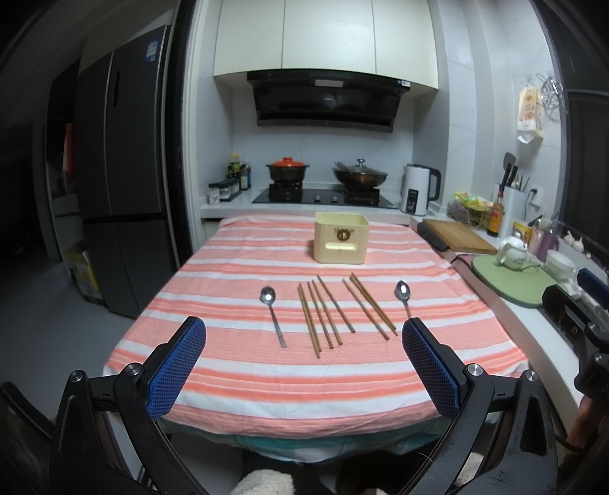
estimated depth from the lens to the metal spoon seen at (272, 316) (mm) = 481
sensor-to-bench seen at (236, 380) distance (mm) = 323
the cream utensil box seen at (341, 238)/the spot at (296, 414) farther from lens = cream utensil box seen at (341, 238)
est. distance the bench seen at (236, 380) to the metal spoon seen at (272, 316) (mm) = 178
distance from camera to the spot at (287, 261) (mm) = 711
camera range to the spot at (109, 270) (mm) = 1200
